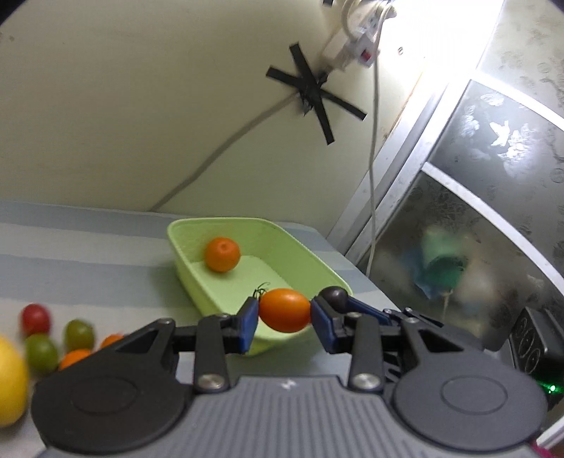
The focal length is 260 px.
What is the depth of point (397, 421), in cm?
4.4
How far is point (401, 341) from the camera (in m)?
0.089
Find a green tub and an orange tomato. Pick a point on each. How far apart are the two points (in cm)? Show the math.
Green tub: at (246, 229), depth ≈ 35.6 cm
Orange tomato: at (285, 310), depth ≈ 14.3 cm
Offset across the image ≈ 7.7 cm
Depth offset = 35.6 - 14.3 = 21.3 cm
Distance = sqrt(offset across the image^2 + depth offset^2) = sqrt(7.7^2 + 21.3^2) = 22.6 cm
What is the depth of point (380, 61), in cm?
40.6
